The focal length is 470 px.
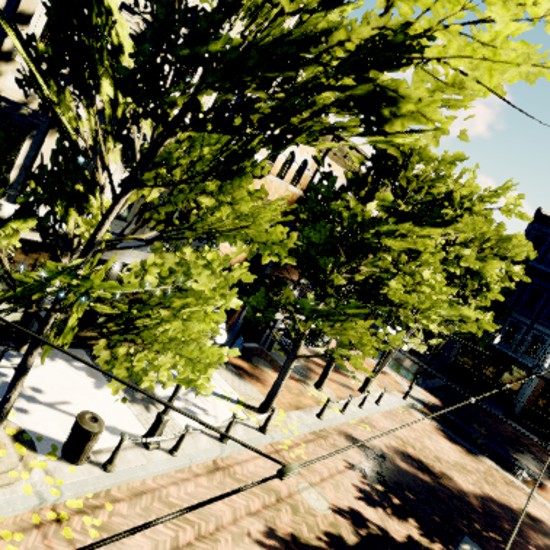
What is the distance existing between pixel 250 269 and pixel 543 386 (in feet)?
94.4

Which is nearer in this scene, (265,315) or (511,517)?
(265,315)

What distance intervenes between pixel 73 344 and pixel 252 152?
1008 centimetres

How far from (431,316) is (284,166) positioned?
7.22 metres

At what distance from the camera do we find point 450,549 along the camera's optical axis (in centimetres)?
1534

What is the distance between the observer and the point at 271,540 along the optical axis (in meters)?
11.2

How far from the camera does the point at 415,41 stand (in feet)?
17.2

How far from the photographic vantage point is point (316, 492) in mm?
13982

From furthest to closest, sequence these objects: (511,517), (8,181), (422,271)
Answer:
(511,517) > (422,271) > (8,181)

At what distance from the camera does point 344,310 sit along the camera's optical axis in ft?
47.1

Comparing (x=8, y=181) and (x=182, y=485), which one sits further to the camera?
(x=182, y=485)

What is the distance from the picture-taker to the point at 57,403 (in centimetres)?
1076

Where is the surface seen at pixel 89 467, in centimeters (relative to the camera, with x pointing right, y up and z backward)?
(-386, -393, -964)

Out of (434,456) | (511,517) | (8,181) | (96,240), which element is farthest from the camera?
(434,456)

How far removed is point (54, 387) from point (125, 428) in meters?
2.02

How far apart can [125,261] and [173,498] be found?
598 centimetres

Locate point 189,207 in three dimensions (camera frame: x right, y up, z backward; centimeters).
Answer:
(-162, 129, -853)

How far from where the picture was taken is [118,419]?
37.9 ft

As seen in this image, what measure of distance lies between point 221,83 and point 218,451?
10.1m

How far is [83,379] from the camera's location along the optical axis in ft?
40.0

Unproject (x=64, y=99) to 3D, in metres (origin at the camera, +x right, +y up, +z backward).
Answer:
(-3.26, 2.72, -6.57)

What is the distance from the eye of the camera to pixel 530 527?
20190mm
